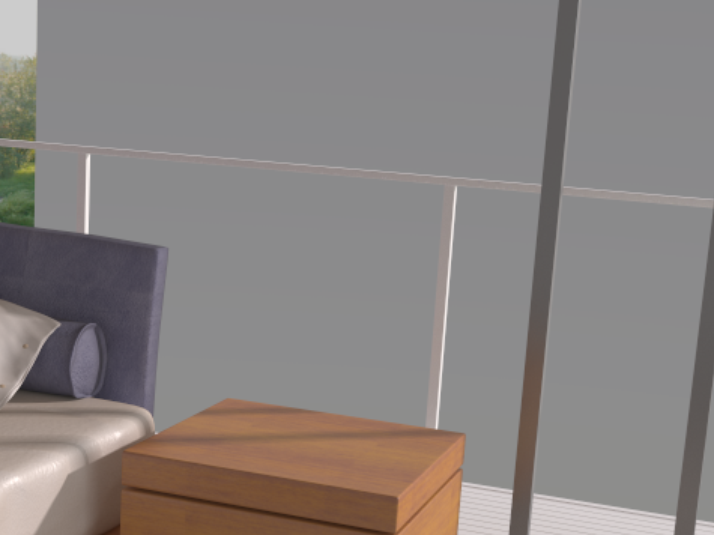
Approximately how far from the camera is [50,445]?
2.85 m

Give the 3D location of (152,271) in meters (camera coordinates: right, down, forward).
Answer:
(-0.51, 0.01, 3.33)

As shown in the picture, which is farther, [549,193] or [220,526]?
[549,193]

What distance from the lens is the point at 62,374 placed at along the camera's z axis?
3.20 meters

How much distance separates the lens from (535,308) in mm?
3466

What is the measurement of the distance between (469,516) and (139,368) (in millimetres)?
1282

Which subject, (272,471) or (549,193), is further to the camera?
(549,193)

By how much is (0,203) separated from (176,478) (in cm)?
2173

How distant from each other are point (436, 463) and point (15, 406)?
1009 millimetres

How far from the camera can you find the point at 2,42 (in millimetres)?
23245

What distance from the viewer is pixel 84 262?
3390 millimetres

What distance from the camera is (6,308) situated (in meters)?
3.26

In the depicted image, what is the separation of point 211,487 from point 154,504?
0.15 meters

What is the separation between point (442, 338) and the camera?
4364 mm

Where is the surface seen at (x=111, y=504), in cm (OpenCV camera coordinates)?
(-57, 55, 303)

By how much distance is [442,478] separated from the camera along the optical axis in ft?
9.88

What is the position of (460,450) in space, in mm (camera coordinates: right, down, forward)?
(246, 434, 3154)

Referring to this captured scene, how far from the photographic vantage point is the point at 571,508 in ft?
13.9

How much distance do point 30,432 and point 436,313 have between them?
5.75 ft

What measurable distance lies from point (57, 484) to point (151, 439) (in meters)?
0.26
